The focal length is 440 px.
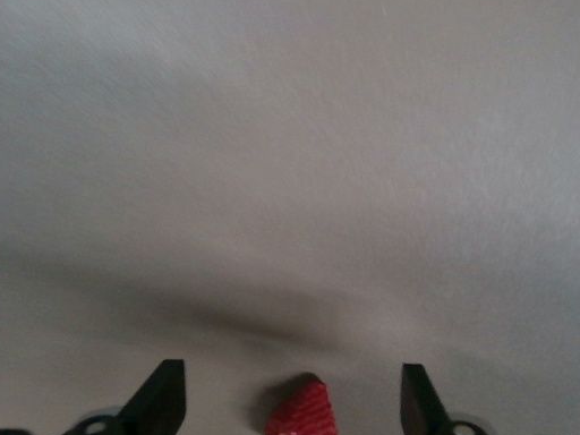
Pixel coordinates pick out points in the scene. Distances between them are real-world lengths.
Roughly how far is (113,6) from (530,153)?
0.172m

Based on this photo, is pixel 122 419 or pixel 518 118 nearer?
pixel 122 419

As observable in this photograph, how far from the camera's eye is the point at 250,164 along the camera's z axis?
0.177 meters

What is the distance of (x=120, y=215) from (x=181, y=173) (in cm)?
3.1

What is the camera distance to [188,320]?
188 millimetres

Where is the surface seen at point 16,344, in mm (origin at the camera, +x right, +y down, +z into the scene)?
(-117, 55, 193)

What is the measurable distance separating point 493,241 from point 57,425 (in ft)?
0.677

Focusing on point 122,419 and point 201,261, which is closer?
point 122,419

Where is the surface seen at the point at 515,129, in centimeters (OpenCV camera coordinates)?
(9.0, -3.5, 17.0)

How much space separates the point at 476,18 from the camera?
0.539ft

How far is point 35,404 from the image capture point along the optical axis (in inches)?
7.77

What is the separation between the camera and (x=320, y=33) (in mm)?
168

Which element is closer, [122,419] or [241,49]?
[122,419]

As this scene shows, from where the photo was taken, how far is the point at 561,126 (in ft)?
0.554

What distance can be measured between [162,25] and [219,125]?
4.2 centimetres

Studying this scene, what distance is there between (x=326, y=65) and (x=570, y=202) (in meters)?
0.114

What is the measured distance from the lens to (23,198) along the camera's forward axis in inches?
7.21

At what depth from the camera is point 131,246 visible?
0.184 metres

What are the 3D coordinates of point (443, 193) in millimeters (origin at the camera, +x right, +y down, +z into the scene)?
(63, -10, 175)

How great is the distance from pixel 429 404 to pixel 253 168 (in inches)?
4.21

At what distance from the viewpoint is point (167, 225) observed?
0.182 metres
